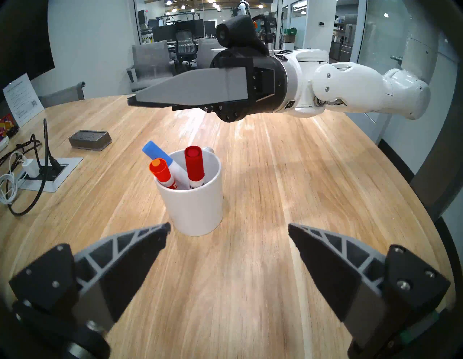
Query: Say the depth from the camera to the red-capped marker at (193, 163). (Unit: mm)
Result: Maybe 168 millimeters.
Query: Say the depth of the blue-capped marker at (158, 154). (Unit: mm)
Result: Maybe 185 millimeters.
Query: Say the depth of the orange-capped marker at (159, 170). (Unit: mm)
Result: Maybe 171 millimeters.
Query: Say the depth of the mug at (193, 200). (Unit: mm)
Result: Maybe 197 millimeters.
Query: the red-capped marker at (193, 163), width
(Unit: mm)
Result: Approximately 17 millimeters.
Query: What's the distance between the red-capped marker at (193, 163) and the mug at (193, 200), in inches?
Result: I get 1.9 inches.
